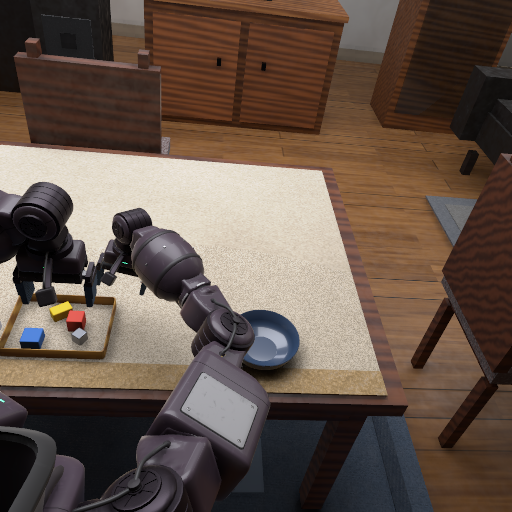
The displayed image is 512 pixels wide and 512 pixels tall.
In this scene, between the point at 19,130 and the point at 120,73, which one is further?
the point at 19,130

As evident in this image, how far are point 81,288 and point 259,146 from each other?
253.2 centimetres

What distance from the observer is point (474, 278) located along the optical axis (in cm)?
168.5

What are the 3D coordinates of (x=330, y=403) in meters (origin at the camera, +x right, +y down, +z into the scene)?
(0.176, 0.349, 1.149)

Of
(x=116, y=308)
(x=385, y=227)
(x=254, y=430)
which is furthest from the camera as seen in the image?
(x=385, y=227)

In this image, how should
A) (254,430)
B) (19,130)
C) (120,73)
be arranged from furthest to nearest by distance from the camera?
(19,130), (120,73), (254,430)

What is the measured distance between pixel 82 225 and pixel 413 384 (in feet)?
5.05

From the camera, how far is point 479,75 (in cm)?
327.0

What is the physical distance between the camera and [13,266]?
4.434 ft

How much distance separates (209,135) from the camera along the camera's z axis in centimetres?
366.6

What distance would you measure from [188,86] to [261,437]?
2.64 meters

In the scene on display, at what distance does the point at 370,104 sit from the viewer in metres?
4.49

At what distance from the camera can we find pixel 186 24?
328.8 cm

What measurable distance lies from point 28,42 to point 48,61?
0.270ft

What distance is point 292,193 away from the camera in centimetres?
180.6

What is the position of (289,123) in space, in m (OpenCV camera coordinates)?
(0.262, -1.036, 3.800)

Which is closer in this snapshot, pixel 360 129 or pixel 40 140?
pixel 40 140

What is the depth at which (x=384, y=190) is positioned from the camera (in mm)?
3371

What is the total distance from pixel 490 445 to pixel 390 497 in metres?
0.54

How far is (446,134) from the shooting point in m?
4.21

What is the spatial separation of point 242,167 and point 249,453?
137.7cm

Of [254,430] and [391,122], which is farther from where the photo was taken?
[391,122]

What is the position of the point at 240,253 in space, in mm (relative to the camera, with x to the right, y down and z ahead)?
(-48, -8, 1511)
